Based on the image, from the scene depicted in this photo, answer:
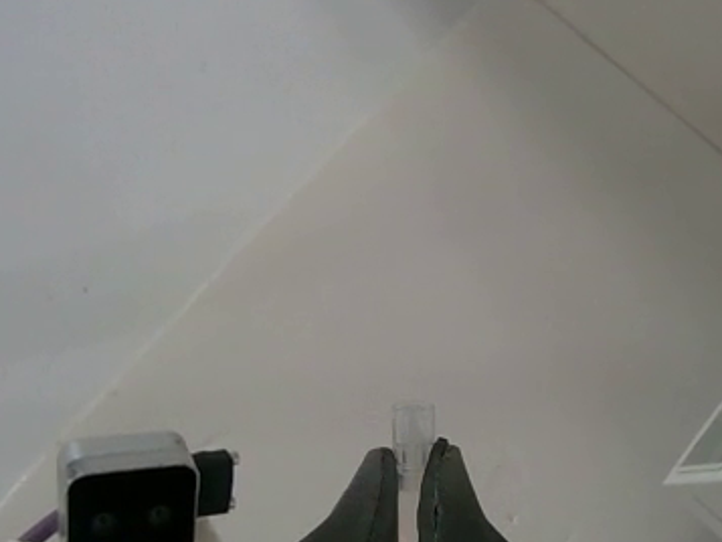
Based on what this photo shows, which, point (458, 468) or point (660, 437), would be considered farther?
point (660, 437)

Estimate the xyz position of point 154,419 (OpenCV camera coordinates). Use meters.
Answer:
(-0.194, 0.142, 0.770)

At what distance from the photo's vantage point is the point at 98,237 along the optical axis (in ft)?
2.68

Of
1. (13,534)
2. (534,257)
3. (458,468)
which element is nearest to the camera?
(458,468)

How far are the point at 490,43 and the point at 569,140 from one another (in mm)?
137

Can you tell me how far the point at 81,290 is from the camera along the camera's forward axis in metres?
0.80

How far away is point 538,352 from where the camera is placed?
0.80m

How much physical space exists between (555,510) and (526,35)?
0.51m

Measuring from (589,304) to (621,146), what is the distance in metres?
0.18

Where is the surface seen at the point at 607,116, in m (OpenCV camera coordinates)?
(0.270, -0.169, 0.872)

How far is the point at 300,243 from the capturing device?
822 mm

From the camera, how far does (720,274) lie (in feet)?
2.71

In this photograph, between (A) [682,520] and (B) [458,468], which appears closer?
(B) [458,468]

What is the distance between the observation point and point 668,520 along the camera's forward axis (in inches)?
29.73

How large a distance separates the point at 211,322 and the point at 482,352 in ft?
0.88

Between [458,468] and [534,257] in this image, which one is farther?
[534,257]

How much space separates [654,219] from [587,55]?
19.9 cm

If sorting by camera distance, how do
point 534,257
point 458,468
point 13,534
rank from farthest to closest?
point 534,257 > point 13,534 > point 458,468

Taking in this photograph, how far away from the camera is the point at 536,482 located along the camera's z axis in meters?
0.76

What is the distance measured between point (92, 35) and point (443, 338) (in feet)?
1.54

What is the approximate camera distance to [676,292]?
2.691 ft

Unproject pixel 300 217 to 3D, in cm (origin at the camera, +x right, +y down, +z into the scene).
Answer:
(-5.9, -5.2, 82.9)

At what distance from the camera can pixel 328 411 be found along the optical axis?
775 millimetres
